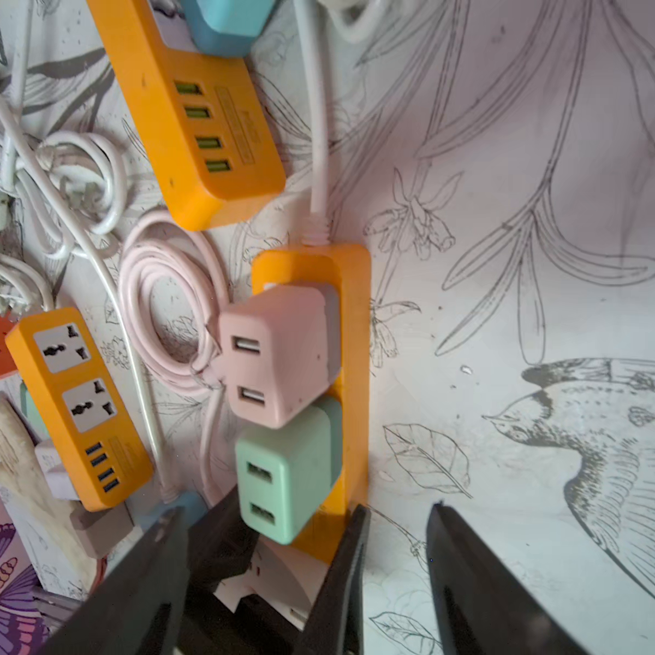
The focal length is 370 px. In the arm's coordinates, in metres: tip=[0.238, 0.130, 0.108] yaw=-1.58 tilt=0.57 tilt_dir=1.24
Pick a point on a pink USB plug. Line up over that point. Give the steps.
Pink USB plug: at (278, 331)
Where the gripper would land: (418, 377)
Offset right in the image ≈ -0.024 m
Offset up in the image ≈ 0.040 m
Image right, in the arm's axes = (cos(yaw), sin(yaw)) = (cos(-1.58), sin(-1.58)) = (-0.009, -1.000)
Image up, in the arm's axes = (-sin(yaw), cos(yaw)) = (1.000, -0.009)
Move = offset right × image right + offset up × image up = -0.024 × (-0.009, -1.000) + 0.040 × (1.000, -0.009) = (0.040, 0.024) m
Target = tip + move = (0.238, 0.130) + (0.040, 0.024) = (0.278, 0.154) m
Length of the move = √(0.040² + 0.024²) = 0.047 m
Already lined up (within 0.02 m)? 0.047 ≥ 0.02, so no
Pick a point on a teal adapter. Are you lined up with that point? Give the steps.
Teal adapter: at (226, 23)
Where the gripper would land: (418, 377)
Offset right in the image ≈ -0.079 m
Offset up in the image ≈ 0.140 m
Image right, in the arm's axes = (cos(yaw), sin(yaw)) = (cos(-1.58), sin(-1.58)) = (-0.009, -1.000)
Image up, in the arm's axes = (-sin(yaw), cos(yaw)) = (1.000, -0.009)
Move = offset right × image right + offset up × image up = -0.079 × (-0.009, -1.000) + 0.140 × (1.000, -0.009) = (0.141, 0.078) m
Target = tip + move = (0.238, 0.130) + (0.141, 0.078) = (0.379, 0.208) m
Length of the move = √(0.141² + 0.078²) = 0.161 m
Lined up (within 0.02 m)? 0.161 ≥ 0.02, so no
